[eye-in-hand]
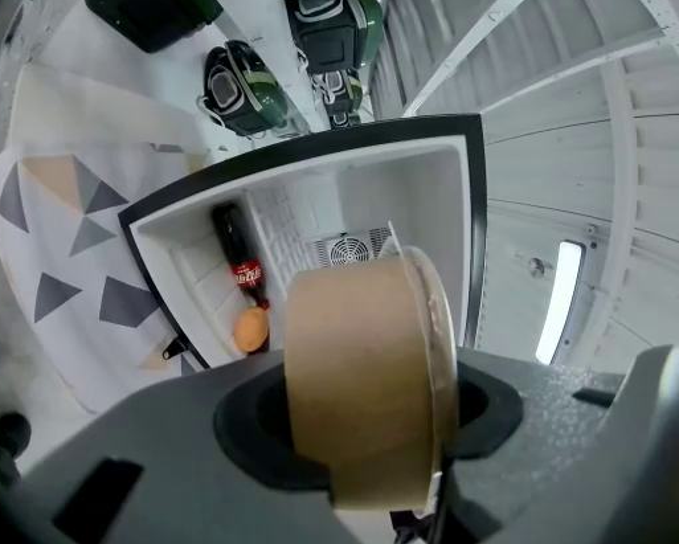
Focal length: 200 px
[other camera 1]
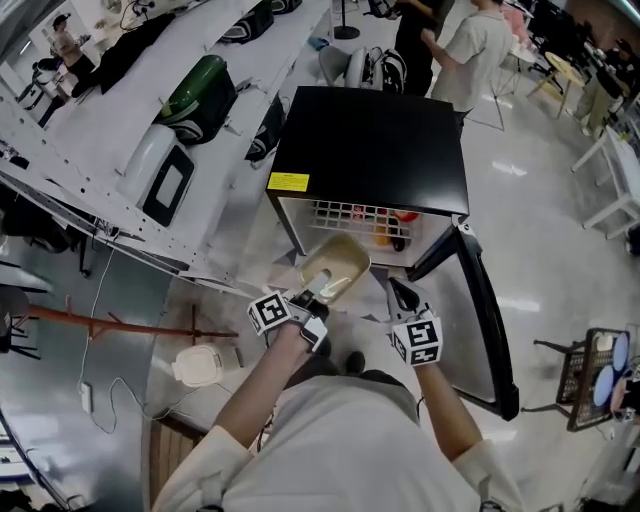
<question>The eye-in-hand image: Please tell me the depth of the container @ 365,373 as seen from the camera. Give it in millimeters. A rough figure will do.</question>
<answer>~79 mm</answer>
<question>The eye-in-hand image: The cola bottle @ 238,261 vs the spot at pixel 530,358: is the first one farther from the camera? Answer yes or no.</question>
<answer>no</answer>
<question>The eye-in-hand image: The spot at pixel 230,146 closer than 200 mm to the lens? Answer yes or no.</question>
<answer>no</answer>
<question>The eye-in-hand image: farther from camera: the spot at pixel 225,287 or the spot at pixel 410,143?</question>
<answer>the spot at pixel 225,287</answer>
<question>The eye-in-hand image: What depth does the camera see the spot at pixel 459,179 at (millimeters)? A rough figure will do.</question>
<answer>~168 mm</answer>
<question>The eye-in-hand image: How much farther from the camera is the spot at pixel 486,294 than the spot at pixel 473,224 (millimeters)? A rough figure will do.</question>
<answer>~2543 mm</answer>
